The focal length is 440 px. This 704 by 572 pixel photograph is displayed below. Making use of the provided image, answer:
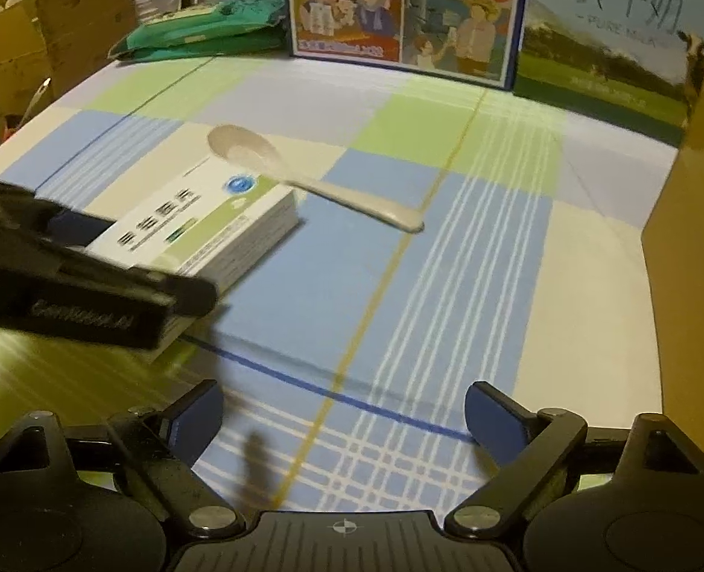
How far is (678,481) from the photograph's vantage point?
56 millimetres

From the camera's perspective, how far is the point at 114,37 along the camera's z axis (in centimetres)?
98.0

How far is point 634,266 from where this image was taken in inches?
9.18

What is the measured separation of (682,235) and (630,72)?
0.202m

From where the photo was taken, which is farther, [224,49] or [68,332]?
[224,49]

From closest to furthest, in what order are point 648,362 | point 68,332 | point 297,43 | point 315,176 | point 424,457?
point 68,332 → point 424,457 → point 648,362 → point 315,176 → point 297,43

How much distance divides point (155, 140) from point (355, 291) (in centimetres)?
22.2

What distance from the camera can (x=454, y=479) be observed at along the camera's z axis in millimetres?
163

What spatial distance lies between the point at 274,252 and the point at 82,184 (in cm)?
17.8

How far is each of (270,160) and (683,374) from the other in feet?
0.893

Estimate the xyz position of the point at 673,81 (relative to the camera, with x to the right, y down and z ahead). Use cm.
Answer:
(27.6, -17.2, 28.3)

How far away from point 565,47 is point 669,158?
0.133 meters

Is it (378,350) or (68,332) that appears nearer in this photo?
(68,332)

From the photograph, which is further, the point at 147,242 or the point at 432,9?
the point at 432,9

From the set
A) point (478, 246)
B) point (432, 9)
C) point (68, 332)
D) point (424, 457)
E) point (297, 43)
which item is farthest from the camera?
point (297, 43)

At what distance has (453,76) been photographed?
0.376 m

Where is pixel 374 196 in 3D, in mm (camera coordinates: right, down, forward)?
(14, -53, 265)

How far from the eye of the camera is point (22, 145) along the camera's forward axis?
1.110ft

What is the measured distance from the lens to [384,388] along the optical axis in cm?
19.1

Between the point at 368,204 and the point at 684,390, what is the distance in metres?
0.196

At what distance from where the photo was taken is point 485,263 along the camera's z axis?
0.773 feet

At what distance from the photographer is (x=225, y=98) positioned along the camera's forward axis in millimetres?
363

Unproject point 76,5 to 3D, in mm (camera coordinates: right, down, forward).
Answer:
(-670, -686, 791)
